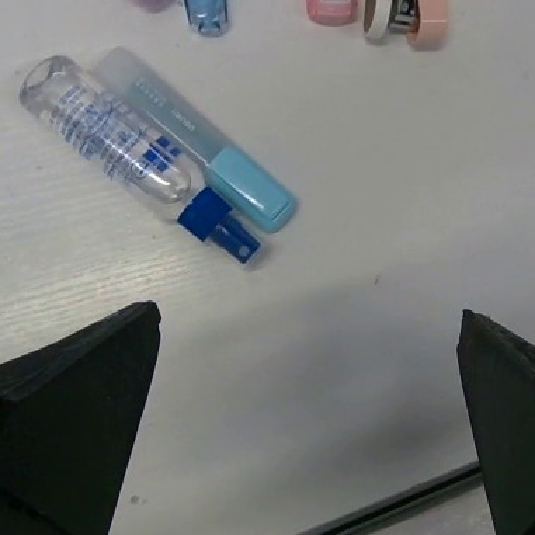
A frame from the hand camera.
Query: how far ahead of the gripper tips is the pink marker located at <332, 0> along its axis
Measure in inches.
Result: about 8.1 inches
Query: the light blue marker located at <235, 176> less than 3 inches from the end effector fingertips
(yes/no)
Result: no
